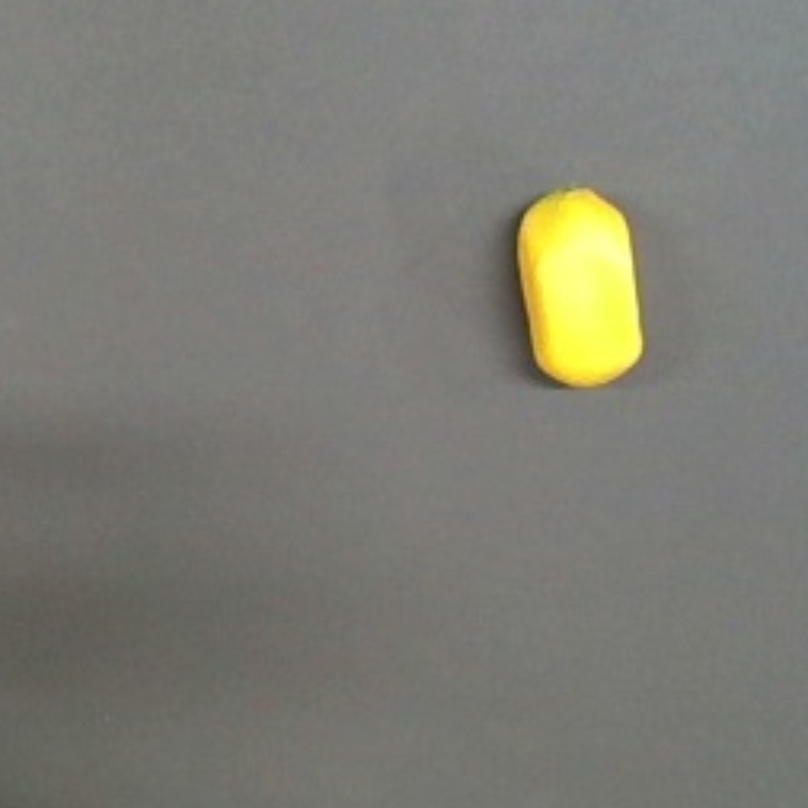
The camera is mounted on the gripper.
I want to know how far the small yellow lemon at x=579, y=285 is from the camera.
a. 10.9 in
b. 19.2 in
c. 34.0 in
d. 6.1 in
b.
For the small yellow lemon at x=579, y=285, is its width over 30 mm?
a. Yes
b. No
a.
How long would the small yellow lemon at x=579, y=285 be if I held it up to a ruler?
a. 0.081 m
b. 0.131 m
a.
